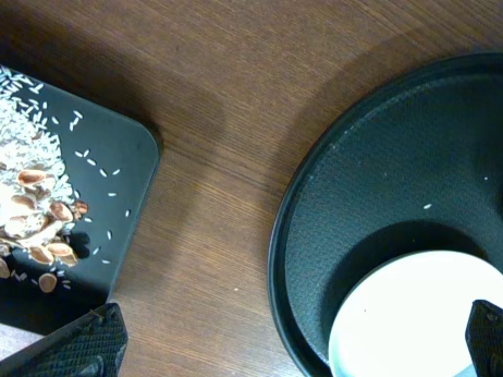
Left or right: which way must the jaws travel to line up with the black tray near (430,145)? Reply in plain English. Right!
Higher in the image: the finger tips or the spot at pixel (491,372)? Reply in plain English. The finger tips are higher in the image.
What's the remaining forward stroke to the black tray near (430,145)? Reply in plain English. Something like 8.8 inches.
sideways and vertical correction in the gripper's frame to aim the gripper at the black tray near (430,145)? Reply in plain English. It's 4.5 inches to the right and 0.9 inches down in the gripper's frame.
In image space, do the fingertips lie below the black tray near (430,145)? Yes.
